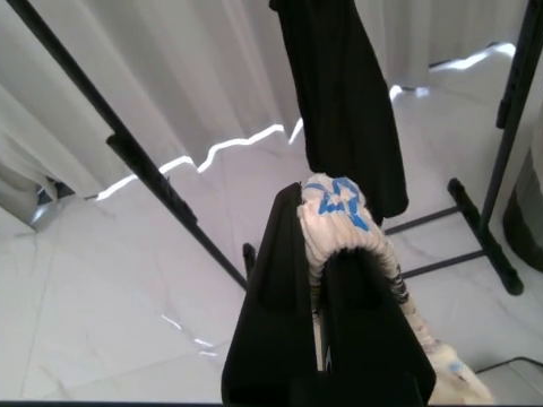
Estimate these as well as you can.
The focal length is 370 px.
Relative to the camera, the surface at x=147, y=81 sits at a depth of 132.6 centimeters.
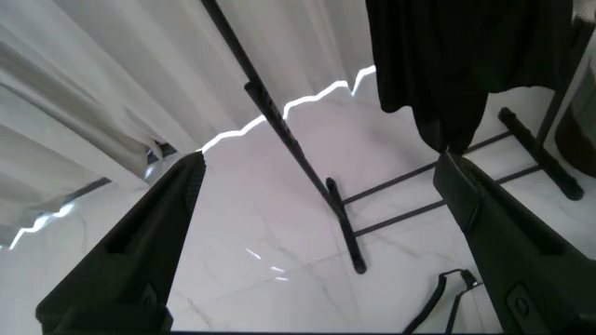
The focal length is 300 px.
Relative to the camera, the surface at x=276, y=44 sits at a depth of 134.8 centimeters.
